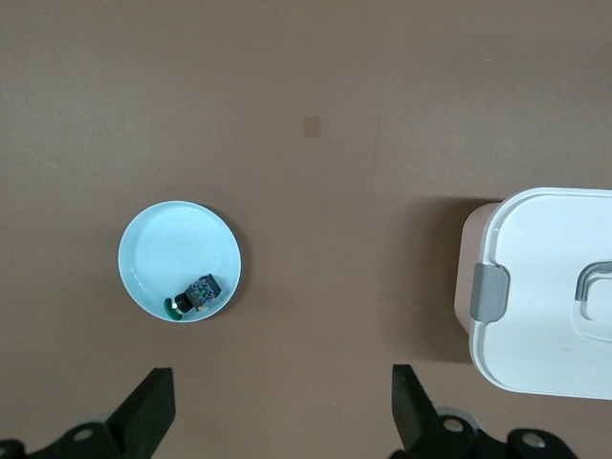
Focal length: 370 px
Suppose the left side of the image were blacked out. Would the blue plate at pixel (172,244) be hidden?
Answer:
Yes
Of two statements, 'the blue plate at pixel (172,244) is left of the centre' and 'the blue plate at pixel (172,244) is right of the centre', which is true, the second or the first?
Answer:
The first
